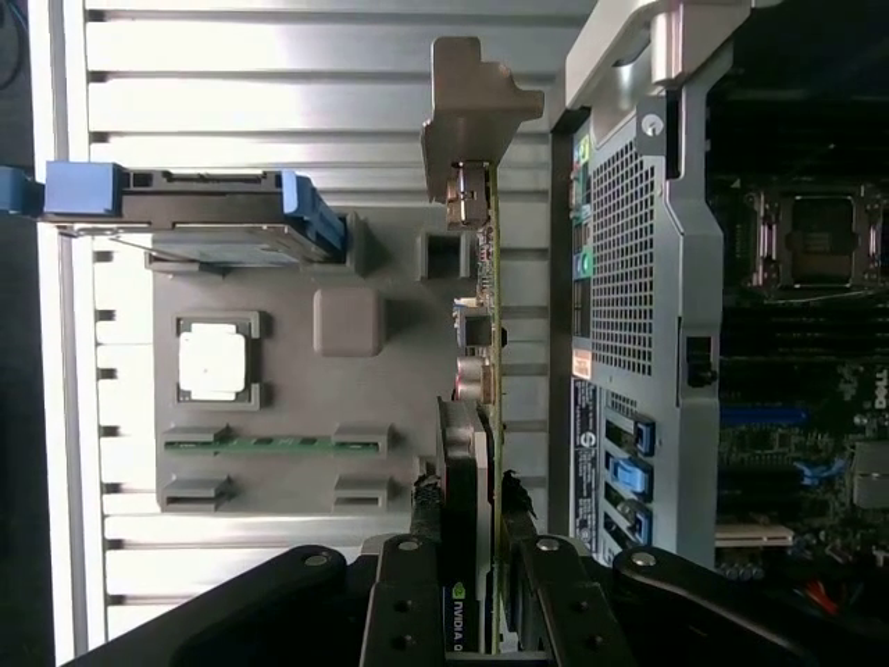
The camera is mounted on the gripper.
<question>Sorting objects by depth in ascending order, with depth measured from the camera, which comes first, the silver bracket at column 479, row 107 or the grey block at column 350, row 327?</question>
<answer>the silver bracket</answer>
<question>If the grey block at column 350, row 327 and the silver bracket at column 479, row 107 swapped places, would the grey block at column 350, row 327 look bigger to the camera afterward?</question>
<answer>yes</answer>
